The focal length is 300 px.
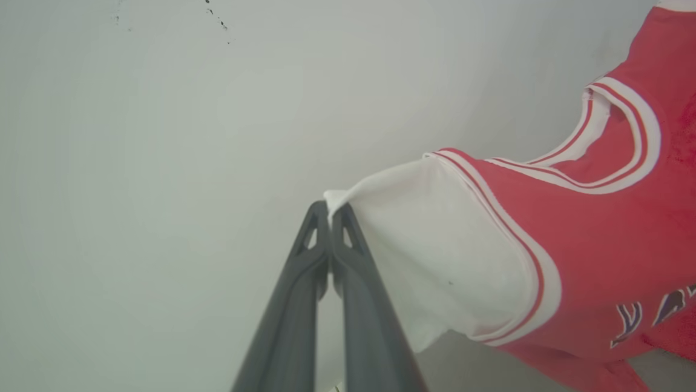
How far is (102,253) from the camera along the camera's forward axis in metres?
0.34

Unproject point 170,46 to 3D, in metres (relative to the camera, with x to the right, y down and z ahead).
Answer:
(-0.186, -0.157, 0.295)

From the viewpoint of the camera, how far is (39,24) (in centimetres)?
25.2

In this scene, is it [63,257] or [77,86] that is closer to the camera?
[77,86]

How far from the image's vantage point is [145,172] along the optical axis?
12.84 inches

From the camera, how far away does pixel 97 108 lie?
290mm

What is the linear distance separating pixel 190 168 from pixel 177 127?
0.05 metres

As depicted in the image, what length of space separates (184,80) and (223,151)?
0.284 ft

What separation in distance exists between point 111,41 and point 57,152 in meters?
0.13

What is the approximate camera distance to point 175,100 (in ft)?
1.03

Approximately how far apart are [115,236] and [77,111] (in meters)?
0.14

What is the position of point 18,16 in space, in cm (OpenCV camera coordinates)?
(-31.2, -17.0, 24.5)

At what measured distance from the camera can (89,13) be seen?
263 millimetres

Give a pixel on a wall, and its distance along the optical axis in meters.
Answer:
(135,131), 0.309 meters

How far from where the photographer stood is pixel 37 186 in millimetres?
292

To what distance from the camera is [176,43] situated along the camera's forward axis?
29.6cm

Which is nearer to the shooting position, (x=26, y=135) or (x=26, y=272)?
(x=26, y=135)
